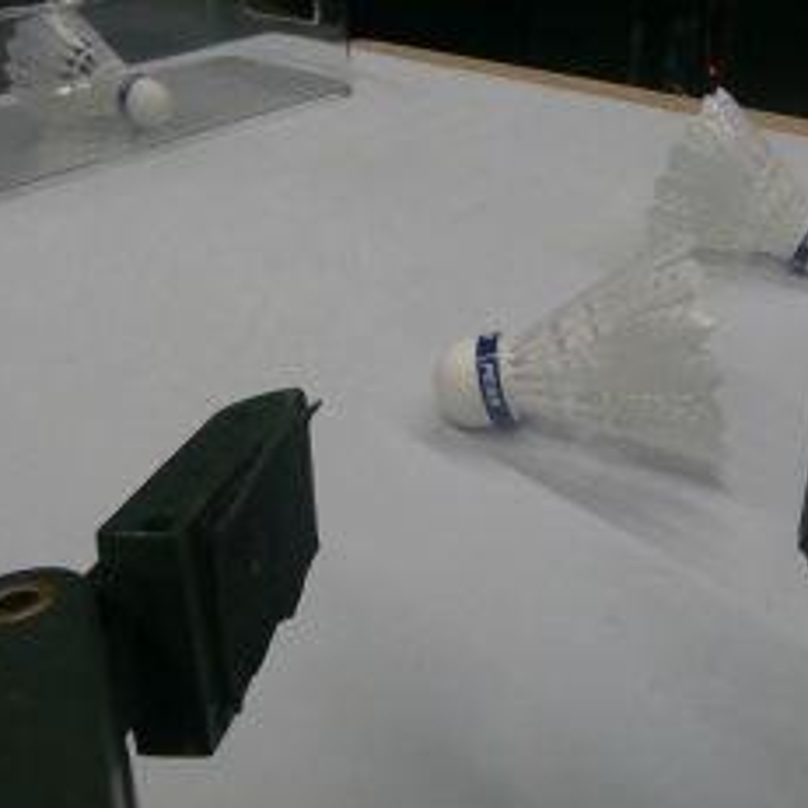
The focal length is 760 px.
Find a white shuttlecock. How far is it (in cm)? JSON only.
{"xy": [732, 201], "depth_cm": 28.2}
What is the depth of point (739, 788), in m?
0.137
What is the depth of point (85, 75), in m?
0.368
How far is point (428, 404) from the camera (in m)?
0.231
